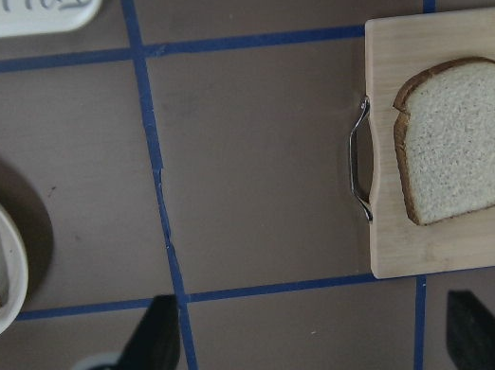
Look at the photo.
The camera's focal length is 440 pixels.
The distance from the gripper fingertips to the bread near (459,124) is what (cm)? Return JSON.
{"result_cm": 26}
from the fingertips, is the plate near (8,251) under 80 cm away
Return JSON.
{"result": true}
